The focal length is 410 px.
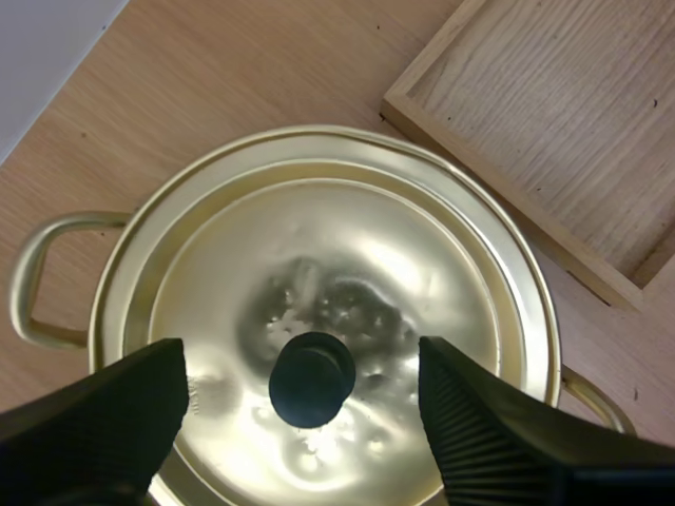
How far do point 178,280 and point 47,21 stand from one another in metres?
0.184

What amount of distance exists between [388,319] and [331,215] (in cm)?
4.2

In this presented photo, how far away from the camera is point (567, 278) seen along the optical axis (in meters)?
0.216

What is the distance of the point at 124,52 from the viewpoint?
0.226 m

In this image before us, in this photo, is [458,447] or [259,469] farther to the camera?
[259,469]

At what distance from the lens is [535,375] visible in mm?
144

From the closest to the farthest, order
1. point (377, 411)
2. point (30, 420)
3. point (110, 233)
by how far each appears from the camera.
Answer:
point (30, 420), point (377, 411), point (110, 233)

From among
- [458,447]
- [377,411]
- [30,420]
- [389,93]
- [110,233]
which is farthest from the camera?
[110,233]

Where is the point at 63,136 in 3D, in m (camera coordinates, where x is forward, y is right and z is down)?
(0.228, -0.156, -0.062)

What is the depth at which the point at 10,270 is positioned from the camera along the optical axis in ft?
0.755

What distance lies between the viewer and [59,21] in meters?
0.223

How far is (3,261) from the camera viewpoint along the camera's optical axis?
0.230 metres

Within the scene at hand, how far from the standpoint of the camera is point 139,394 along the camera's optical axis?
91 millimetres

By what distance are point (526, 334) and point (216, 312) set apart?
111 mm

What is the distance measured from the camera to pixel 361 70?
0.220 metres

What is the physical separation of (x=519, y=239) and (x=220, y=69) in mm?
178

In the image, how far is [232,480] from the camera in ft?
0.504

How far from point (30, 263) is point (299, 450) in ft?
0.369

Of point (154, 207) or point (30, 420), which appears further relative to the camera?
point (154, 207)

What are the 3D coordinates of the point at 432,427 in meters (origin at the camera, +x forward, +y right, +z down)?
(0.103, 0.023, 0.046)

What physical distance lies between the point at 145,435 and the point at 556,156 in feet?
0.692

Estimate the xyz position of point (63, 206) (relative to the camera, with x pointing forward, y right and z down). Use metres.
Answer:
(0.228, -0.156, -0.023)

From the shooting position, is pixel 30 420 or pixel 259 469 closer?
pixel 30 420
